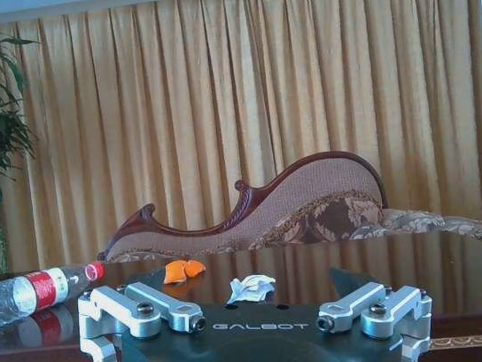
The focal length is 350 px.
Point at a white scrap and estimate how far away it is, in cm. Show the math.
Pixel: (250, 288)
Edges: (231, 290), (275, 287)
Apparent span = √((275 - 231)² + (290 - 287)²) = 44 px
Physical span ≈ 6.9 cm
Distance from the camera = focal length · physical span / apparent span = 350 · 6.9 / 44 = 54.9 cm
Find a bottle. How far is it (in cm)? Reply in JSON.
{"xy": [34, 292], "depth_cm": 53.4}
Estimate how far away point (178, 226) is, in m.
2.612
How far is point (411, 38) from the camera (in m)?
2.446
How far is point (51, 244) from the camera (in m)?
2.656
